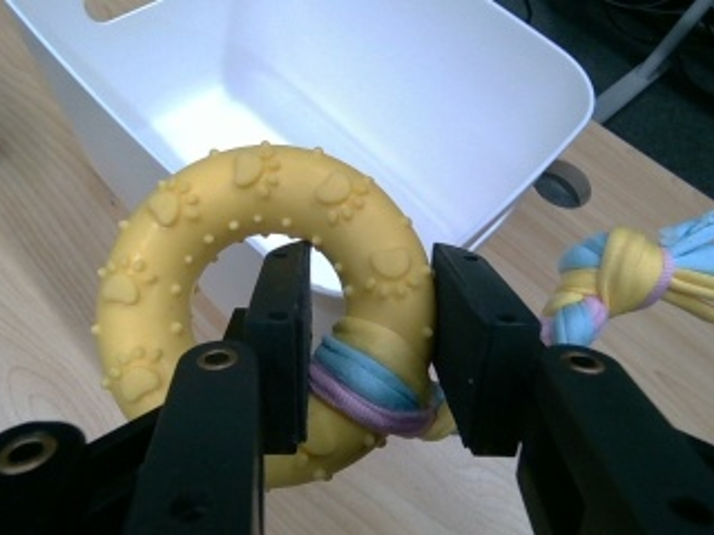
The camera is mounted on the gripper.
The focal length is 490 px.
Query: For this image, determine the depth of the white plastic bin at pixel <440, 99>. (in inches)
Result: 11.9 in
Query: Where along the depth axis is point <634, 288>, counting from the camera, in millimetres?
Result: 97 mm
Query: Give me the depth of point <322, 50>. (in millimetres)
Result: 347 mm
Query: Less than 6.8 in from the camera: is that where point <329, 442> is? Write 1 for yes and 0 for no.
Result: 1
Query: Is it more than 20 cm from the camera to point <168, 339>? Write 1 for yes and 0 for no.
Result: 0
